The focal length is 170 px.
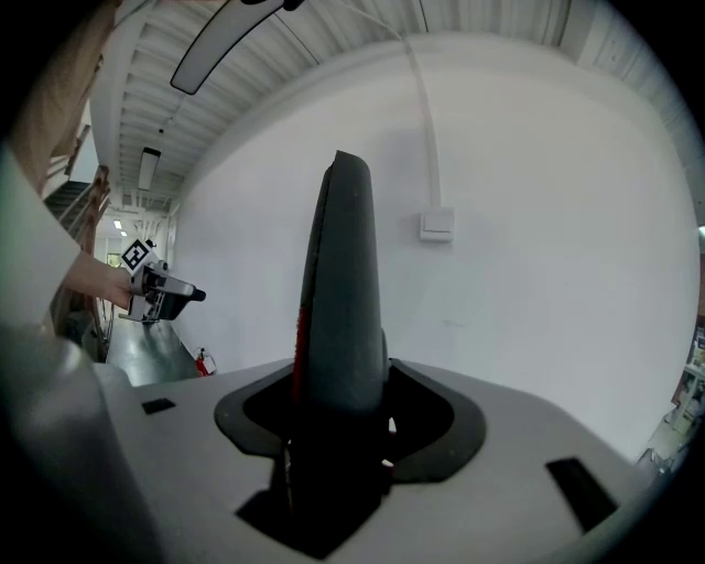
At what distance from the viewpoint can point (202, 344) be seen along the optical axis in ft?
4.140

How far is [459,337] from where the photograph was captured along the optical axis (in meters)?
0.403

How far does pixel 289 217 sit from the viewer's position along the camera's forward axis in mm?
658

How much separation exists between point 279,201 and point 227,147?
3.752 ft

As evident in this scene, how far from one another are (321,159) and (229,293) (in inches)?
36.14

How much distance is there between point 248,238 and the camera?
0.793m

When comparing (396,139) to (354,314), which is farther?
(396,139)

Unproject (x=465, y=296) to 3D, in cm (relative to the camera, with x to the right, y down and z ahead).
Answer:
(30.5, 4.5, 39.7)

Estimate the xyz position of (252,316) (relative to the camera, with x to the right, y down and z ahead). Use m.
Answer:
(-0.524, 0.193, 0.796)

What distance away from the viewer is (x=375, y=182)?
496 mm

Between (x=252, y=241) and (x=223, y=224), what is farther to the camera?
(x=223, y=224)

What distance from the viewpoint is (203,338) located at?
1.229m

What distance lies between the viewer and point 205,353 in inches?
47.64

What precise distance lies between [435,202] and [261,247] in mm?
750

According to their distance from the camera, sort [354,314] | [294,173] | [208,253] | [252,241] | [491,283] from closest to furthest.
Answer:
[354,314], [491,283], [294,173], [252,241], [208,253]

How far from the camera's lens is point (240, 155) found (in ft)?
2.886

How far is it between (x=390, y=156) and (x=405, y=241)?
29.7 cm
